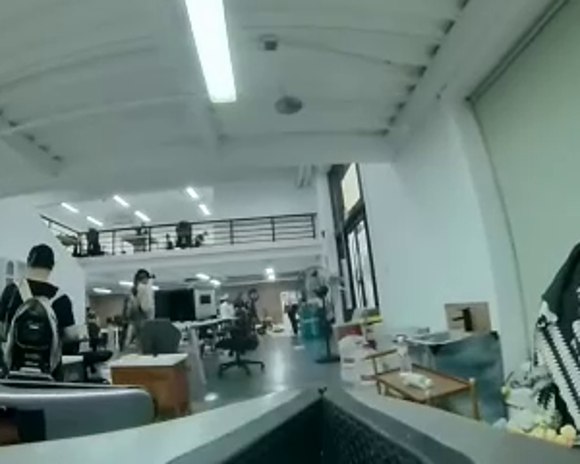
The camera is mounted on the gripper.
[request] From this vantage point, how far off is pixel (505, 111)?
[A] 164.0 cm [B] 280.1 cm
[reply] A
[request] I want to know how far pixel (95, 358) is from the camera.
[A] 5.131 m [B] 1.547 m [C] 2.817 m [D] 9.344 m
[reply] C
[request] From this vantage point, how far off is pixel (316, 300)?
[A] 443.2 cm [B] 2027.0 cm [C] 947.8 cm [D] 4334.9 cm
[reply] A
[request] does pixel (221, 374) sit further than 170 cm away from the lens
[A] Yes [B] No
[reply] A
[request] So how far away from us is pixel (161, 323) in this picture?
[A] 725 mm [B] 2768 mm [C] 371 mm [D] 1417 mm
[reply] B
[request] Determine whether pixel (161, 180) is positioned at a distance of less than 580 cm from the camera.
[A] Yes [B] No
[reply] A
